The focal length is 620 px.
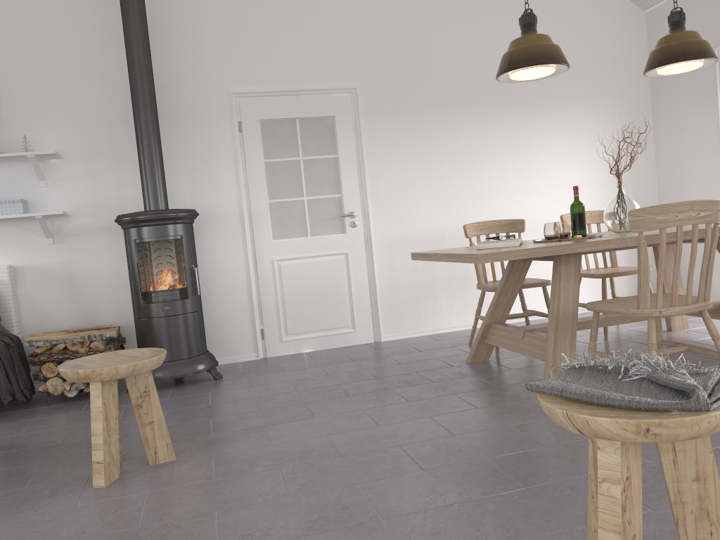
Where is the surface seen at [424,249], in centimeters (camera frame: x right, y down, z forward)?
(54, -17, 519)

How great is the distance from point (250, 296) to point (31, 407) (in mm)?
1659

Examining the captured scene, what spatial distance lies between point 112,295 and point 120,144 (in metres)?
1.11

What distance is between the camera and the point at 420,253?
3.77 meters

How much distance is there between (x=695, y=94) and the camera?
518 cm

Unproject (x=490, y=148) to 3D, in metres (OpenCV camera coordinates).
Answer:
(1.11, -1.03, 5.30)

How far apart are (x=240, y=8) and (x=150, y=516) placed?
387cm

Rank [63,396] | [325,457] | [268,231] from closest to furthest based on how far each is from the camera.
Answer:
[325,457]
[63,396]
[268,231]

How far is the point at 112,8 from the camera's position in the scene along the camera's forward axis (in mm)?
4538

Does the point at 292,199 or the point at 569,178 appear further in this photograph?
the point at 569,178

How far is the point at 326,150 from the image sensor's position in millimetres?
4985

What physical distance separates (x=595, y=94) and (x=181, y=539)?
16.6 ft

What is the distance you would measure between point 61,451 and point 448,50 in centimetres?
409

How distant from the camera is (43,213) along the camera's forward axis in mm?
4228

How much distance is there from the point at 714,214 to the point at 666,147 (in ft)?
10.8

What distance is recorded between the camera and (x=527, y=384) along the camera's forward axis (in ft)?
5.01

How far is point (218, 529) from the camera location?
6.59 feet

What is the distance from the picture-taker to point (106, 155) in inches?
180

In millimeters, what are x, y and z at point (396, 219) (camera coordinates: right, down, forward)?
(303, -413, 5119)

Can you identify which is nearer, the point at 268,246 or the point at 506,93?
the point at 268,246

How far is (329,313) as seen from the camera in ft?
16.4

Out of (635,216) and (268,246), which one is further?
(268,246)

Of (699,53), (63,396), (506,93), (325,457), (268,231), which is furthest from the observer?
(506,93)
